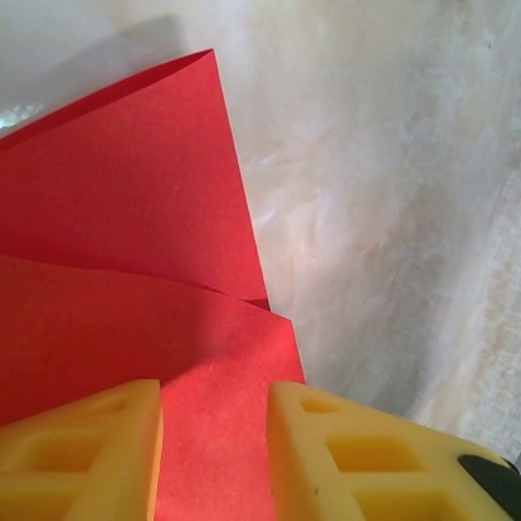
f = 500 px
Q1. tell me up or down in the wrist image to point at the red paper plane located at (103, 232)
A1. up

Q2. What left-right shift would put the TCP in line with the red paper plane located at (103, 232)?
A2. left: 0.7 in

